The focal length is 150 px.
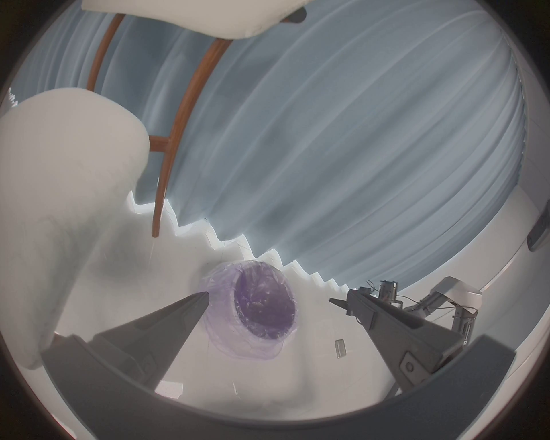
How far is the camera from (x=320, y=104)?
1.040ft

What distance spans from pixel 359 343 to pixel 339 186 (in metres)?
1.194

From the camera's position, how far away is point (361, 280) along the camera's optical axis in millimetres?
1056

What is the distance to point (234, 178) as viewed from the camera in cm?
51.5

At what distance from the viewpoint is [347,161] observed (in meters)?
0.443

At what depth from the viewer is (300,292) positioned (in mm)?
817

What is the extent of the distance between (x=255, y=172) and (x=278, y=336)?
47.5cm

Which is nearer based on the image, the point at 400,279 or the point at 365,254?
the point at 365,254

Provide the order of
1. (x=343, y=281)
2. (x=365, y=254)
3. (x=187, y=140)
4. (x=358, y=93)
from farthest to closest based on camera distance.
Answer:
(x=343, y=281), (x=365, y=254), (x=187, y=140), (x=358, y=93)

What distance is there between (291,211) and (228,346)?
496 mm

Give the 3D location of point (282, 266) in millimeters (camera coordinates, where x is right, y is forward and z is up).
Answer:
(50, 862, -274)

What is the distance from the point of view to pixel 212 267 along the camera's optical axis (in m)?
0.574

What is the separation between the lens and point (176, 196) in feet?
1.677

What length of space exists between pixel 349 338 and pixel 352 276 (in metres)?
0.454

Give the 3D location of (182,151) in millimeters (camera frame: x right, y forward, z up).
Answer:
(-315, 435, 236)

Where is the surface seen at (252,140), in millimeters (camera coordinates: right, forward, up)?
(-68, 422, 245)

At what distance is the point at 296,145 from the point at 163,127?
1.265ft

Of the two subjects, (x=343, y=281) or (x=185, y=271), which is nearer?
(x=185, y=271)

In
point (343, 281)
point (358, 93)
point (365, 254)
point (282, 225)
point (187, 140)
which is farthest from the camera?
point (343, 281)

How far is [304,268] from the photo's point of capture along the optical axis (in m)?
0.914

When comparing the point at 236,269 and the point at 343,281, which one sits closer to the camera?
the point at 236,269

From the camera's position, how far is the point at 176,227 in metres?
0.559

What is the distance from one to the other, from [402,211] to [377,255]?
376 mm
